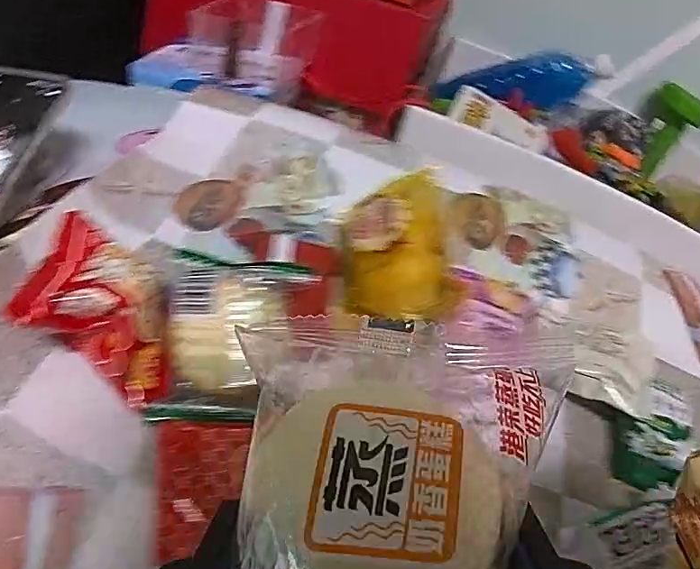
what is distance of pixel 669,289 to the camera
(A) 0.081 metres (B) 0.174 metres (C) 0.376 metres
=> C
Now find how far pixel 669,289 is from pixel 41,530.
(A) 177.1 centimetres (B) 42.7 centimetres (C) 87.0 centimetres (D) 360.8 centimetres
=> B
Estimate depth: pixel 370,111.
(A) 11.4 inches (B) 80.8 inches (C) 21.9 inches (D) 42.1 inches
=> C
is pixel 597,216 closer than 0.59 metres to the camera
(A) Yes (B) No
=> A
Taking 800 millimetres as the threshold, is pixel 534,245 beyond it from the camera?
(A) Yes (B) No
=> B
